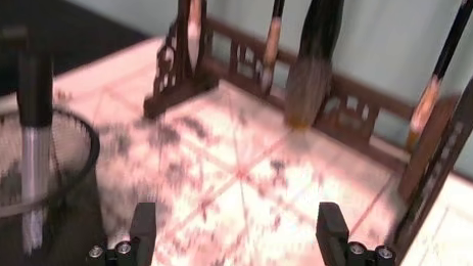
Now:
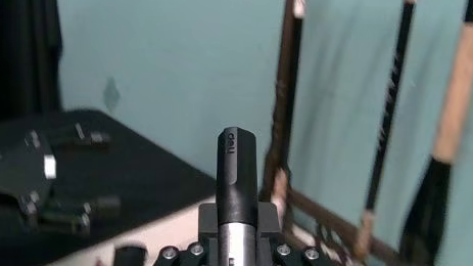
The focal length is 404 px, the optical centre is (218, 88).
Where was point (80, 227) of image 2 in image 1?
out of view
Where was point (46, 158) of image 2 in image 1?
out of view
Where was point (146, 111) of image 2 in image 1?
out of view
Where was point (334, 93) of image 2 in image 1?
out of view
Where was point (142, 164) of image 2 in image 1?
[62, 20]
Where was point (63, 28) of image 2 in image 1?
out of view
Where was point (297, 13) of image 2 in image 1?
out of view
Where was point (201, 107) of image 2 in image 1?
out of view
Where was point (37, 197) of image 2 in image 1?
out of view
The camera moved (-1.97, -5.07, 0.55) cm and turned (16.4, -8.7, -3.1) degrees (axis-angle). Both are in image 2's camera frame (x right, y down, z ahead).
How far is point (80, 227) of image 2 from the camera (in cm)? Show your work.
In image 1: out of view, so can't triangulate
Depth by eye ≈ 31.6 cm
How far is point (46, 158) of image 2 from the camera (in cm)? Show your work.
In image 1: out of view, so can't triangulate
Depth by eye ≈ 34.2 cm
